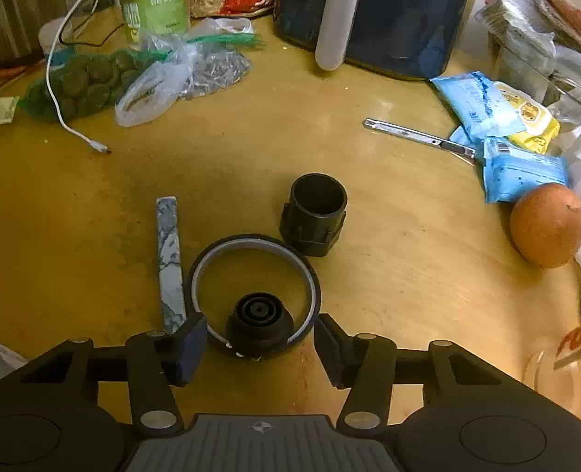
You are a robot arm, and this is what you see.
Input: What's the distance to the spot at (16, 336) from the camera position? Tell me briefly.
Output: The camera sees the spot at (16, 336) at a depth of 18.9 cm.
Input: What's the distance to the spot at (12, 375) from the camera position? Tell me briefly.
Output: The camera sees the spot at (12, 375) at a depth of 5.5 cm.
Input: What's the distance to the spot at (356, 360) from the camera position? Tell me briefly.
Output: The camera sees the spot at (356, 360) at a depth of 9.9 cm.
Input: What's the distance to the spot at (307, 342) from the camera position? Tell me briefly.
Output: The camera sees the spot at (307, 342) at a depth of 22.0 cm.
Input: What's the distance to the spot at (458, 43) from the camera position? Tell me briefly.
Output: The camera sees the spot at (458, 43) at a depth of 53.9 cm.
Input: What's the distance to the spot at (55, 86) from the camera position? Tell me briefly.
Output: The camera sees the spot at (55, 86) at a depth of 29.0 cm.
